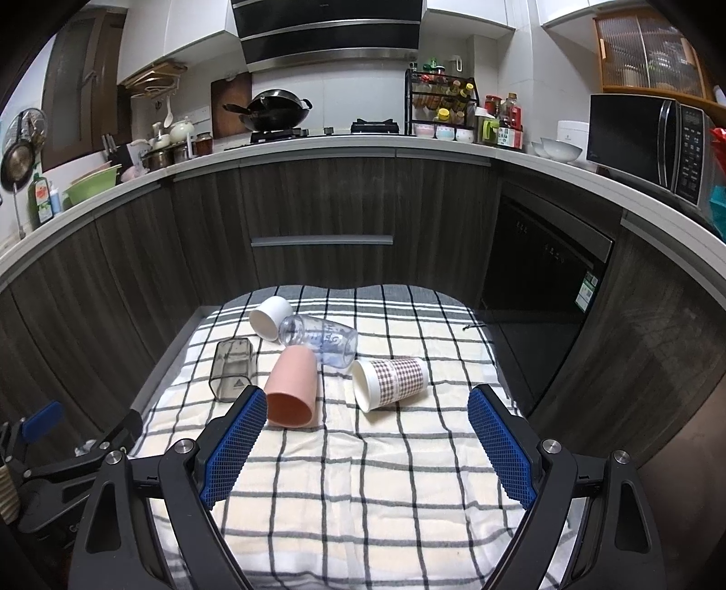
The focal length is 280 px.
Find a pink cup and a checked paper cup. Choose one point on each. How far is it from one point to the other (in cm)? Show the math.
Pink cup: pixel (290, 390), depth: about 32.3 cm
Checked paper cup: pixel (389, 381), depth: about 35.4 cm
Offset across the image: about 12.3 cm
Depth offset = 35.4 - 32.3 = 3.1 cm
Straight-line distance = sqrt(offset across the image^2 + depth offset^2) = sqrt(12.3^2 + 3.1^2) = 12.7 cm
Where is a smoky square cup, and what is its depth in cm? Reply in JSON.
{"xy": [233, 370], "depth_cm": 42.4}
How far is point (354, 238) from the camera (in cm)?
107.7
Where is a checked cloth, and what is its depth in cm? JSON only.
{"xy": [363, 459], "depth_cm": 31.6}
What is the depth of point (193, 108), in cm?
110.1
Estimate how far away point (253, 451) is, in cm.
31.5
